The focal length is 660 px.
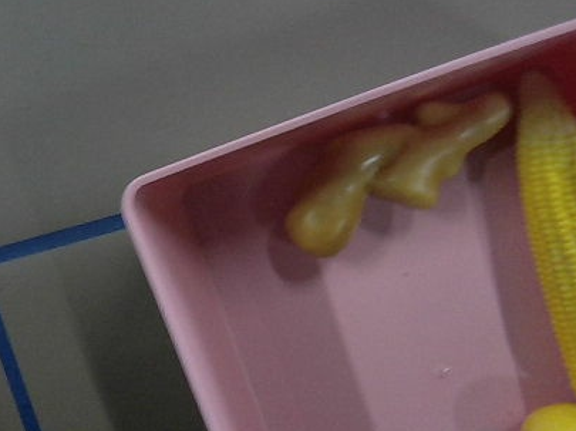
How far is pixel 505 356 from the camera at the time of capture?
394 millimetres

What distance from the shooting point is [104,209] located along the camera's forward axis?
0.386 meters

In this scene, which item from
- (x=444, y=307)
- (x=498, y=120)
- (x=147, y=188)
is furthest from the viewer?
(x=444, y=307)

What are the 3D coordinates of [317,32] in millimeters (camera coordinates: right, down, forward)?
(16, -102, 380)

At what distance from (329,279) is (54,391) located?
0.602ft

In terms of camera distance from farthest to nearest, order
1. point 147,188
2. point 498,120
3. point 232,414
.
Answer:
1. point 498,120
2. point 232,414
3. point 147,188

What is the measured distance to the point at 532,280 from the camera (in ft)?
1.281

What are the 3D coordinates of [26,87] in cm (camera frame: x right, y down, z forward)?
(-15.2, -7.5, 37.9)

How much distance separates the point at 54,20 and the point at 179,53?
74 mm

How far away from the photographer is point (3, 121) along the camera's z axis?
14.96 inches

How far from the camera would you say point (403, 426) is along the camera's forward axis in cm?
39.7

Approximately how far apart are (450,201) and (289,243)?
3.69 inches

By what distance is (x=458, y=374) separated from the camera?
39.5 cm

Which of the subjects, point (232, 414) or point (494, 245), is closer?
point (232, 414)

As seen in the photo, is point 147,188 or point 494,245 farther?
point 494,245

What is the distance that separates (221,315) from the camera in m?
0.385

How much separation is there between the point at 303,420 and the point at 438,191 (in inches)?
6.14

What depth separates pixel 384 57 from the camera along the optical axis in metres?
0.382

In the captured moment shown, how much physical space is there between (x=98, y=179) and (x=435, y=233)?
198 mm

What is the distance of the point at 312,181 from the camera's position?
36.9 cm

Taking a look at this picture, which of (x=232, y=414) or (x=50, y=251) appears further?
(x=50, y=251)

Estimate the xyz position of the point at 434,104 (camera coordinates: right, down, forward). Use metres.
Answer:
(0.078, -0.059, 0.370)

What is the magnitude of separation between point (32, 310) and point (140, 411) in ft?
0.299
